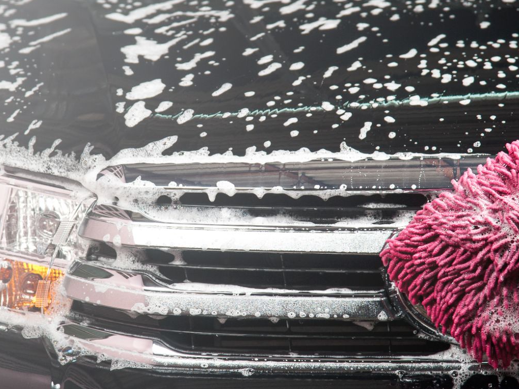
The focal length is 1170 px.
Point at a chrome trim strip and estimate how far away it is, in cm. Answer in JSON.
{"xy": [220, 300], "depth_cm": 153.3}
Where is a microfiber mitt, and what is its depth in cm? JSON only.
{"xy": [508, 249], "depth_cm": 139.5}
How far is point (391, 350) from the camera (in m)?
1.540
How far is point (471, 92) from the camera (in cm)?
157.5
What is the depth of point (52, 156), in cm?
159.8
